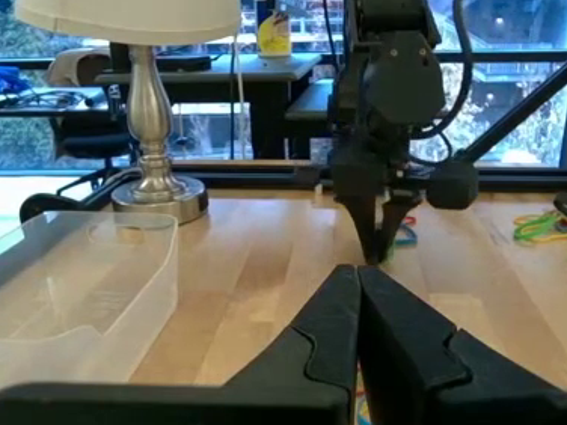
<question>between pixel (228, 184) and pixel (11, 130) which is further from camera</question>
<answer>Looks like pixel (11, 130).</answer>
<question>Which is closer to where the photo was taken from, pixel (516, 198) or pixel (27, 82)?</question>
<answer>Pixel (516, 198) is in front.</answer>
<question>What depth would a depth sensor at the camera report for pixel (335, 366)?</question>
<answer>It's about 6.3 cm away.</answer>
<question>Estimate how far from the lens pixel (11, 92) is.</question>
<answer>It's 246.2 cm away.</answer>
<question>distance from camera to pixel (226, 104)?</question>
<answer>115.5 cm.</answer>
<question>How far is pixel (335, 366) located from pixel (516, 198)?</question>
<answer>Best guess: 72.3 cm.</answer>
<question>how far is pixel (228, 184) from pixel (226, 104) in real life</question>
<answer>Straight line: 42.6 cm.</answer>
